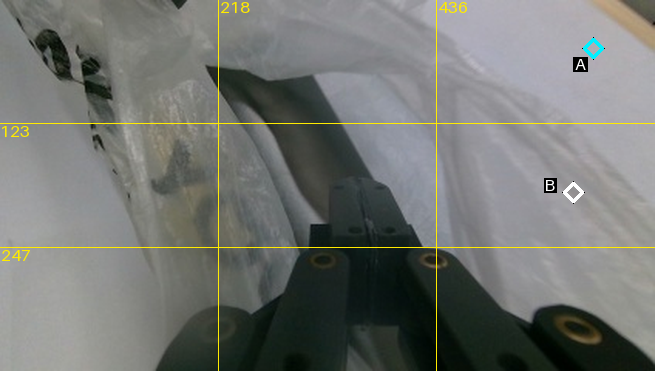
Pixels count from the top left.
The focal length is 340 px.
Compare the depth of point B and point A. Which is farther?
Point A.

